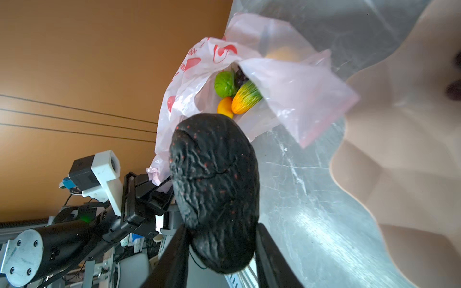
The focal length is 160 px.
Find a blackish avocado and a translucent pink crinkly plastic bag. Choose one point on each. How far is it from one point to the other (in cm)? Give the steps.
Blackish avocado: at (213, 164), depth ≈ 8.5 cm
Translucent pink crinkly plastic bag: at (301, 81), depth ≈ 14.8 cm
Gap in the image plane ≈ 9.8 cm
Depth gap = 14.8 − 8.5 = 6.3 cm
Straight-line distance = √(gap in the image plane² + depth gap²) = √(9.8² + 6.3²) = 11.7 cm
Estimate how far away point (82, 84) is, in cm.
48.5
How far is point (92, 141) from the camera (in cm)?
54.8
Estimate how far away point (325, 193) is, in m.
0.26
